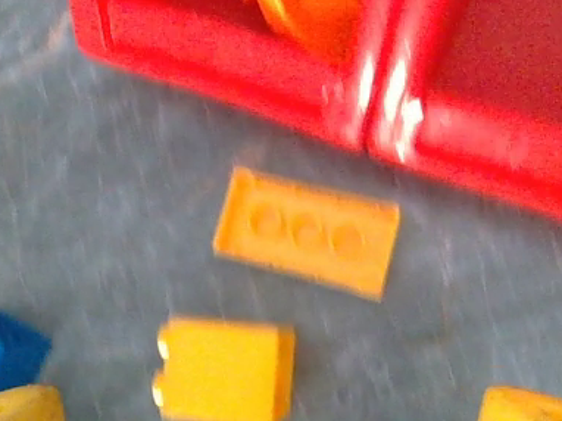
Operator: Determine whether the gripper, moving straight ahead, would miss the long yellow brick at (305,233) by more than 0.05 meters. Is it so? Return a boolean.
Robot: False
Operator: which way from the square yellow brick at (224,374) are the jaws in the image, right or left?
Robot: Right
Operator: Is the red bins at (234,40) inside the sphere of radius 0.3 meters centered on the gripper fingertips? Return a boolean.
Robot: True
Operator: Assuming the long yellow brick at (305,233) stays put, should the square yellow brick at (224,374) be carried down or up in the picture to reach it?
Robot: Up
